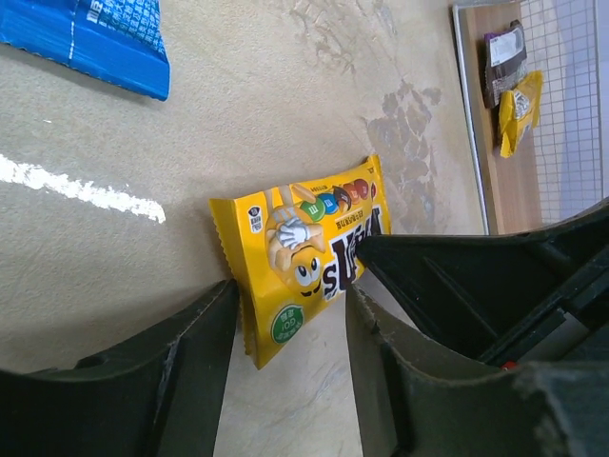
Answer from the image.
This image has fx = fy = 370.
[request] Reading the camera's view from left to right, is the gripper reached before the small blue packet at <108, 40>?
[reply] no
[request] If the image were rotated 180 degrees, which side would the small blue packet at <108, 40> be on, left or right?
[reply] right
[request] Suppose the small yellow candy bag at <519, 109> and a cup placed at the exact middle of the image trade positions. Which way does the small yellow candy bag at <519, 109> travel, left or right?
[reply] left
